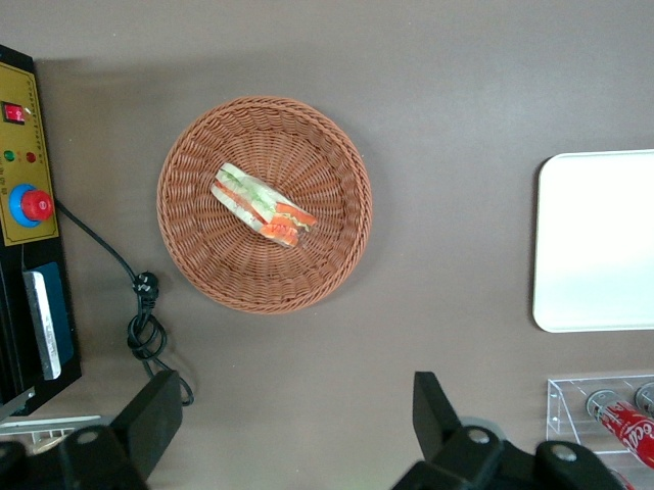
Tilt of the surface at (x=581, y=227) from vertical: 90 degrees
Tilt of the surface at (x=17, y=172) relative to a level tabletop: 86 degrees
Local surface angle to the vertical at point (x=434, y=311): 90 degrees
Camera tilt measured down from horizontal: 81 degrees
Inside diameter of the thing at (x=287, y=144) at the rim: 27 centimetres
